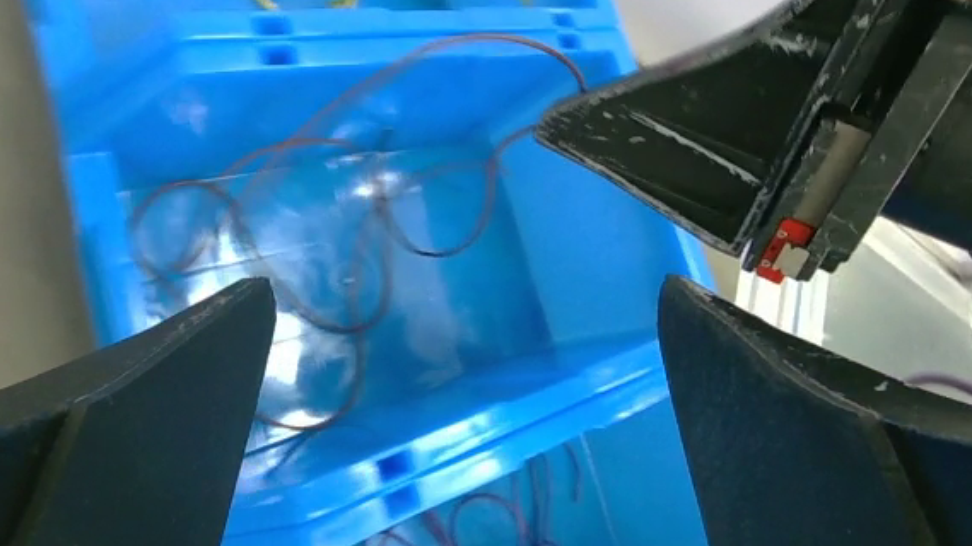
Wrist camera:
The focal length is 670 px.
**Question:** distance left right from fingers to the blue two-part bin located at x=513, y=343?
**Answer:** About 0.030 m right.

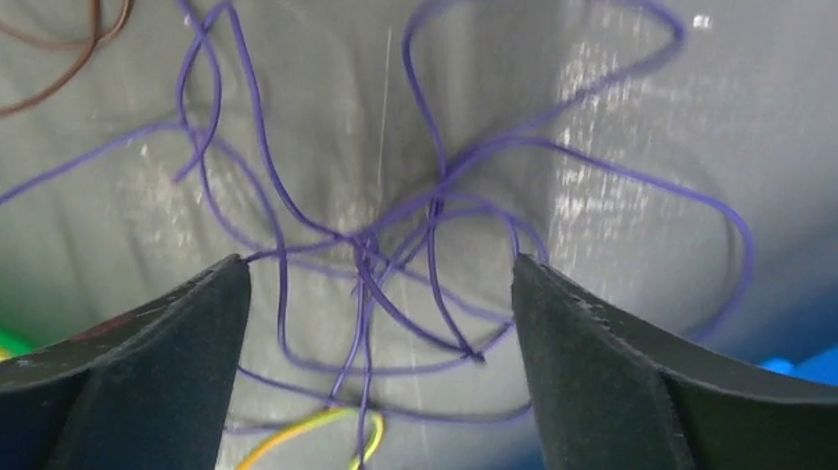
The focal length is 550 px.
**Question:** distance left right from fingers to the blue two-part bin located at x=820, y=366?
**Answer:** About 0.119 m right.

